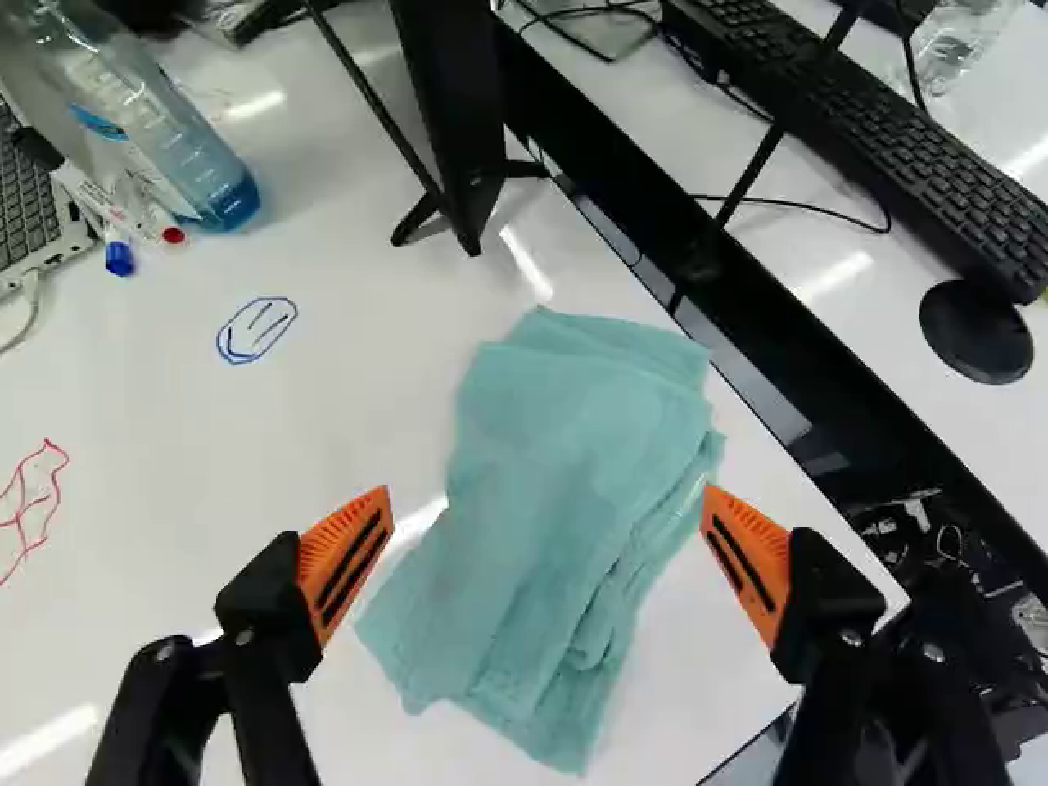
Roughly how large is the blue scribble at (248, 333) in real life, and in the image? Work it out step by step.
True size ≈ 6.6 cm
Endpoints: (224, 359), (284, 298)
Apparent size = sqrt((284 - 224)^2 + (359 - 298)^2) = 86 px
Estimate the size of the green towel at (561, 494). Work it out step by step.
True size ≈ 27.6 cm
Endpoints: (468, 710), (636, 324)
Apparent size = sqrt((636 - 468)^2 + (710 - 324)^2) = 421 px
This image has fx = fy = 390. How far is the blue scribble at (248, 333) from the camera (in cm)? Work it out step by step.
Depth = focal length * true size / apparent size = 390 * 6.6 / 86 = 29.9 cm
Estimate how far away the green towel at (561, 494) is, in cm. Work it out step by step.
Depth = focal length * true size / apparent size = 390 * 27.6 / 421 = 25.6 cm
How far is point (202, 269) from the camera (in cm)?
33.5
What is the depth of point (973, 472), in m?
0.26
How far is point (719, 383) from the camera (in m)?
0.29
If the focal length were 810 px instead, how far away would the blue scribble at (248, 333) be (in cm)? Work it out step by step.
Depth = focal length * true size / apparent size = 810 * 6.6 / 86 = 62.2 cm
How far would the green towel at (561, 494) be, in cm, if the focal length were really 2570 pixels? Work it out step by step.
Depth = focal length * true size / apparent size = 2570 * 27.6 / 421 = 168.5 cm
